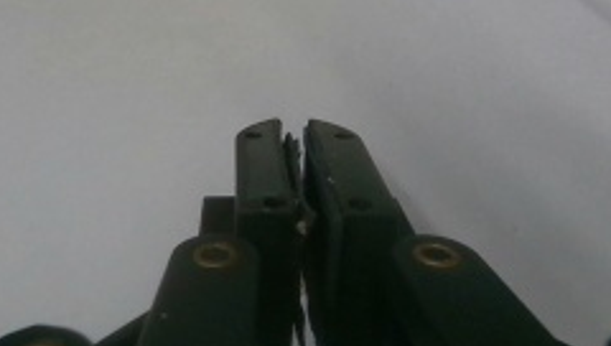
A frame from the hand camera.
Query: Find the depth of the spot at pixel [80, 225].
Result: 14.6 cm
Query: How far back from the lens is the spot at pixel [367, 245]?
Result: 7.6 cm
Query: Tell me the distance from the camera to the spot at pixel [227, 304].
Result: 6.3 cm
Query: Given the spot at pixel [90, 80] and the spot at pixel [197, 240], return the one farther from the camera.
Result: the spot at pixel [90, 80]
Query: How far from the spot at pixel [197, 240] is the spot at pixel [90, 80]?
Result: 11.1 cm
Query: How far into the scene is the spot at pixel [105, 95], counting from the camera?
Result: 16.2 cm
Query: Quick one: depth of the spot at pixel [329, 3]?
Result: 17.1 cm
